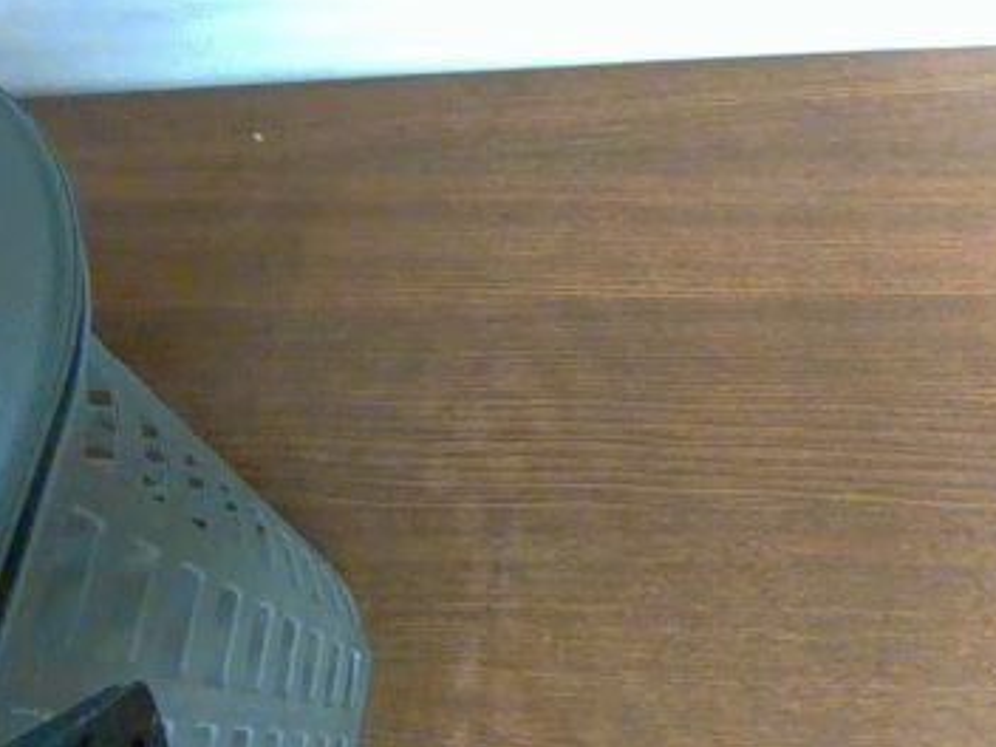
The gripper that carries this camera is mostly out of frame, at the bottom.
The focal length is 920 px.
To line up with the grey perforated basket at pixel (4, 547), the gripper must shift left.
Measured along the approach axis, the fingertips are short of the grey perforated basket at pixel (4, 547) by 4.6 cm.
